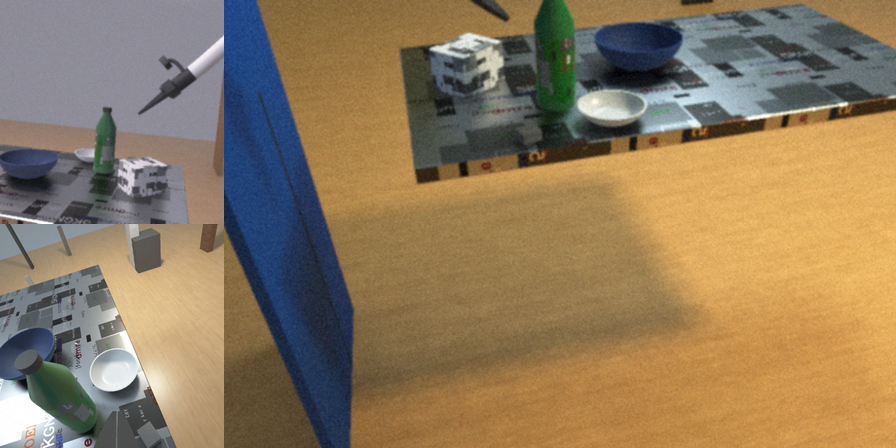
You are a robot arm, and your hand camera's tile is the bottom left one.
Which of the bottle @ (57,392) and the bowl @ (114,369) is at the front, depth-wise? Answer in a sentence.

In this photo, of the bottle @ (57,392) and the bowl @ (114,369), the one closer to the camera is the bottle.

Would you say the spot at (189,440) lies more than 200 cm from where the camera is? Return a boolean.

False

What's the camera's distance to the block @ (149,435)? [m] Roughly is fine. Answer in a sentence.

The range from the camera to the block @ (149,435) is 0.29 m.

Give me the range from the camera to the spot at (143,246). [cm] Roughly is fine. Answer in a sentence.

The spot at (143,246) has a depth from the camera of 197 cm.

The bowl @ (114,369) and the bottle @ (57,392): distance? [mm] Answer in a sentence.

The 3D distance between the bowl @ (114,369) and the bottle @ (57,392) comes to 195 mm.

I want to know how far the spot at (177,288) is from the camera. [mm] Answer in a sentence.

The camera sees the spot at (177,288) at a depth of 1788 mm.

